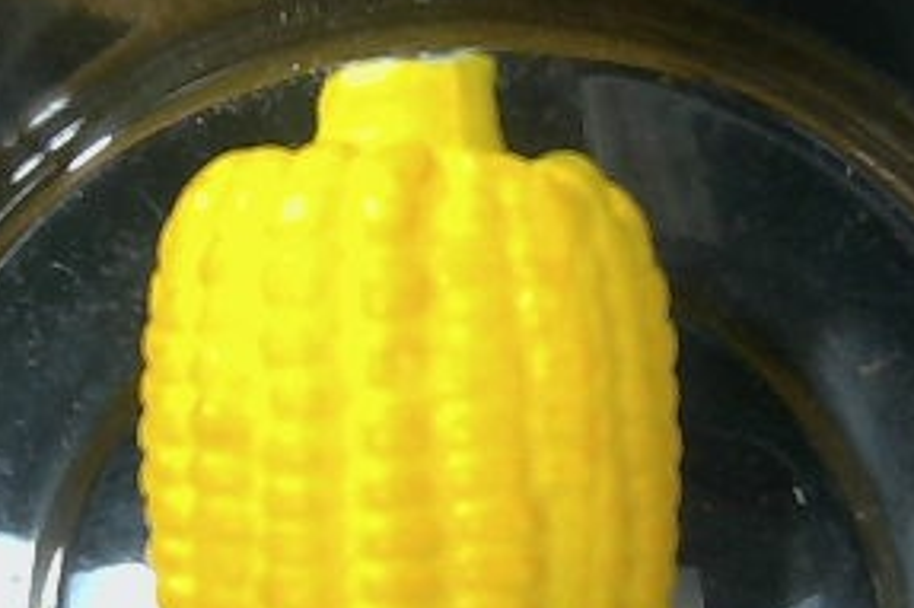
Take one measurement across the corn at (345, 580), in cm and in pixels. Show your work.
True size ≈ 4.9 cm
Edge pixels: (160, 580), (670, 580)
Size in pixels = 670 − 160 = 510 px
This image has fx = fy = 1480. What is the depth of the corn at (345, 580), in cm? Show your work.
Depth = focal length × true size / size in pixels = 1480 × 4.9 / 510 = 14.2 cm
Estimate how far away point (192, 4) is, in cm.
19.1
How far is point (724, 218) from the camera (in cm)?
21.6
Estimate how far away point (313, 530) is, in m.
0.14
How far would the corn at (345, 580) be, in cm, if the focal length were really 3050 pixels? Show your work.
Depth = focal length × true size / size in pixels = 3050 × 4.9 / 510 = 29.3 cm
